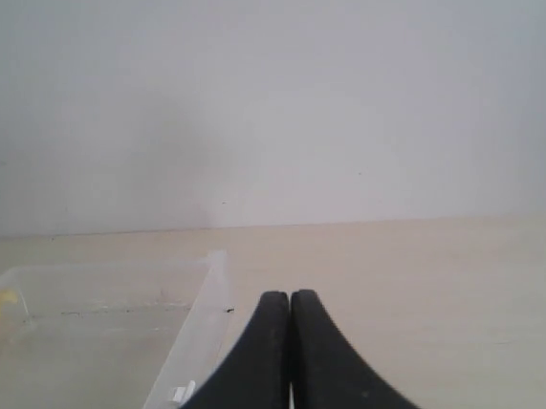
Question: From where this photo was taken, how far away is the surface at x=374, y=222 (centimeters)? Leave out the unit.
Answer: 69.9

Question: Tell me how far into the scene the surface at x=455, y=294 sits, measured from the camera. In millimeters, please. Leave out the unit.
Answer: 511

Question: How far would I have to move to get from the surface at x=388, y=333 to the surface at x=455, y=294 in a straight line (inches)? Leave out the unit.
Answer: 4.1

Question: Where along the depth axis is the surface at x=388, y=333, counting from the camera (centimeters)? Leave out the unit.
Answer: 45.8

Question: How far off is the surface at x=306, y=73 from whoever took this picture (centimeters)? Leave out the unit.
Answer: 60.0

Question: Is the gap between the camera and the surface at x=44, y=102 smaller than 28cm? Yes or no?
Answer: No.

